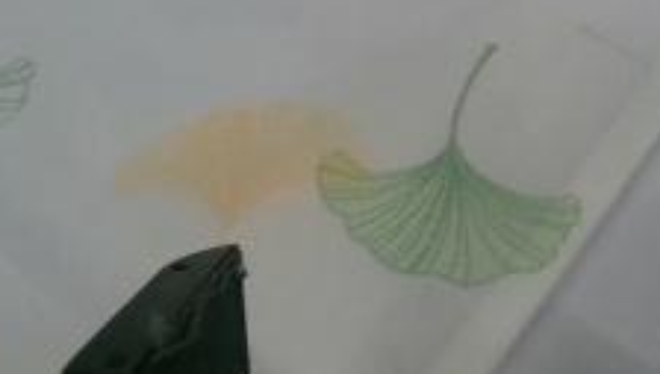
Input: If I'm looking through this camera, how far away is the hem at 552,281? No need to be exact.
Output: approx. 0.13 metres
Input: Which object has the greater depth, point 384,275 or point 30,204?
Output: point 30,204
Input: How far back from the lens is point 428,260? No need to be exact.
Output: approx. 0.13 metres
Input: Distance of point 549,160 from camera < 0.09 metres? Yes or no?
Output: no
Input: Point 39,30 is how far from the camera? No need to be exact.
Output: approx. 0.18 metres
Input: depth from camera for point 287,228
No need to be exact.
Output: approx. 0.14 metres
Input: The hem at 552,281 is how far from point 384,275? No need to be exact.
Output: approx. 0.03 metres
